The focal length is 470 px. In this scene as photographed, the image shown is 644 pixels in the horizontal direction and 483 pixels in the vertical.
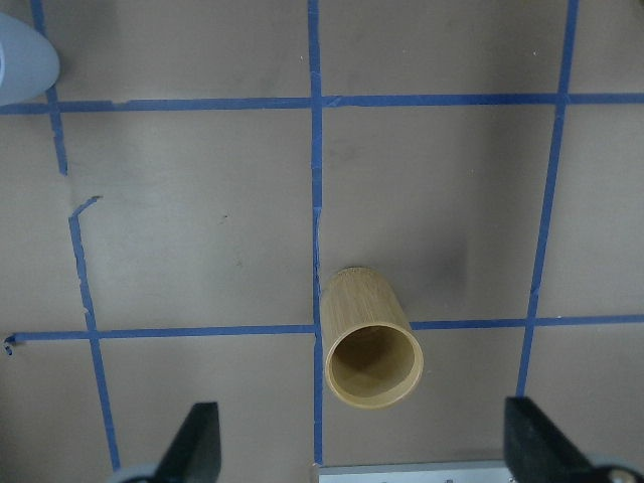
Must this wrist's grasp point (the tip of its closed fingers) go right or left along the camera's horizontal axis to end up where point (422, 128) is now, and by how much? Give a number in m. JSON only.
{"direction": "right", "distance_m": 0.084}

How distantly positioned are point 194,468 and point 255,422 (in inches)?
18.32

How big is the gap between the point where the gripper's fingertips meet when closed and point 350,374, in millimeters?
283

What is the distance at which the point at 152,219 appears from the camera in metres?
0.475

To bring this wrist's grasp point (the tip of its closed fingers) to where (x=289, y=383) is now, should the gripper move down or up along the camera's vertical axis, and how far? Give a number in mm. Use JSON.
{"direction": "down", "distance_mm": 107}

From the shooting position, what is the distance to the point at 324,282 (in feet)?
1.656

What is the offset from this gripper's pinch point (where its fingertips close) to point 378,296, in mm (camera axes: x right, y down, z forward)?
(39, -7, 276)

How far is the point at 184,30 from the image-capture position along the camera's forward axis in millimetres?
423

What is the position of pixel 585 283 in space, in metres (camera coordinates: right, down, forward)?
(0.288, 0.046, 0.516)

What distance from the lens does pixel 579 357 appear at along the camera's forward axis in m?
0.545

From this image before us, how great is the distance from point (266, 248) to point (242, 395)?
184 millimetres

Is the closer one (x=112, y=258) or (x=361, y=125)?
(x=361, y=125)

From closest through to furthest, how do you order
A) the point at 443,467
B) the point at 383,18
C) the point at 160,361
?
the point at 383,18 < the point at 160,361 < the point at 443,467

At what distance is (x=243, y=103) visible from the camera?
0.444 m

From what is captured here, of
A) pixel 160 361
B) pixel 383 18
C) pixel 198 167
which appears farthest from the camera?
pixel 160 361

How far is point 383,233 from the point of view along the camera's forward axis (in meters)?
0.490

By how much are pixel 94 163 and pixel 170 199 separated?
0.079 metres

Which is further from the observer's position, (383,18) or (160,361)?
(160,361)

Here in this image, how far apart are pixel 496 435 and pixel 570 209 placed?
28.9cm

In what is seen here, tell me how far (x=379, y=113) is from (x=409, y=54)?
58 millimetres

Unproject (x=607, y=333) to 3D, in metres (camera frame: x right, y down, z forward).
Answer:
(0.326, 0.106, 0.537)

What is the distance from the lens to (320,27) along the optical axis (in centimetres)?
42.6

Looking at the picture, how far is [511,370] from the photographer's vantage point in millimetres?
547

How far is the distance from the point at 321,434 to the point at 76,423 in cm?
28.7

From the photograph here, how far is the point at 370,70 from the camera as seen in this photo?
44.0 cm

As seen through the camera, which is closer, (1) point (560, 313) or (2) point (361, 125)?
(2) point (361, 125)

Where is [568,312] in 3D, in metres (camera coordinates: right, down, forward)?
(0.275, 0.080, 0.527)
